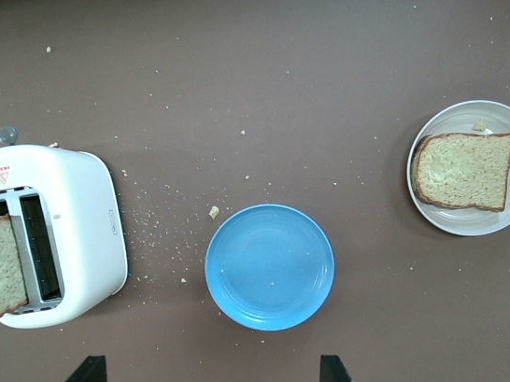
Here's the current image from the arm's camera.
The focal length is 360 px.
direction to move the toaster to reach the blue plate at 270,257, left or right: right
Gripper direction (vertical, image) to get closer to the toaster: up.
The vertical direction in the picture that takes the blue plate at 270,257 to the toaster is up.
